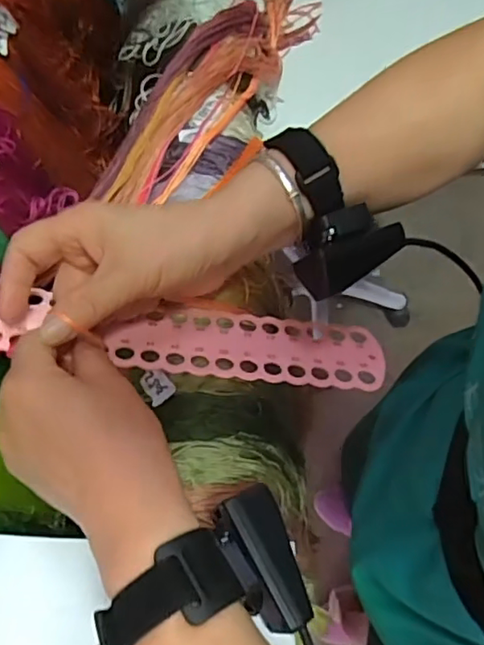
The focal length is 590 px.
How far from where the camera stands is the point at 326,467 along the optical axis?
51.34 inches

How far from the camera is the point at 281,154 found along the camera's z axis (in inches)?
14.38

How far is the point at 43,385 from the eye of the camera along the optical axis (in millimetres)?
288

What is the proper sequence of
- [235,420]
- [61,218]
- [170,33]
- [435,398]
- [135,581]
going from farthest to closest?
[170,33] > [435,398] > [235,420] > [61,218] > [135,581]

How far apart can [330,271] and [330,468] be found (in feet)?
3.373

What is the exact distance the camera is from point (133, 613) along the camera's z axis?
9.41 inches

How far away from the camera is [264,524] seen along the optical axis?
29.6cm

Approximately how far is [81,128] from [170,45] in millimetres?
121

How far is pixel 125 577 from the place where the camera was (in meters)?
0.247

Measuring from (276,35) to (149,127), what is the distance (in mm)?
238

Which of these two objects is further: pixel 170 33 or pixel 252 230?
pixel 170 33

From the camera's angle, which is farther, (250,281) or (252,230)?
(250,281)

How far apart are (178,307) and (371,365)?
13.8cm

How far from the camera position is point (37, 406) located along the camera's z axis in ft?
0.922

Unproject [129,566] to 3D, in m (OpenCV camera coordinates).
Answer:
(-0.048, 0.104, 0.246)

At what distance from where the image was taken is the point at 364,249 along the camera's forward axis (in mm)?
361

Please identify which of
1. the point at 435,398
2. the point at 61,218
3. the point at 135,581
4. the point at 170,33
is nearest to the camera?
the point at 135,581

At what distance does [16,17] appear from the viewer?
500 mm

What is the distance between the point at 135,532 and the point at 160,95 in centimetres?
36.0

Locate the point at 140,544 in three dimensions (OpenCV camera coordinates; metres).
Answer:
(-0.043, 0.095, 0.247)

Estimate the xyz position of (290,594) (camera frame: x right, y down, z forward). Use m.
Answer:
(0.024, 0.132, 0.279)

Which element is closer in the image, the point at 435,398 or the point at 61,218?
the point at 61,218

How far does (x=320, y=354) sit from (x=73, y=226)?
0.178 meters
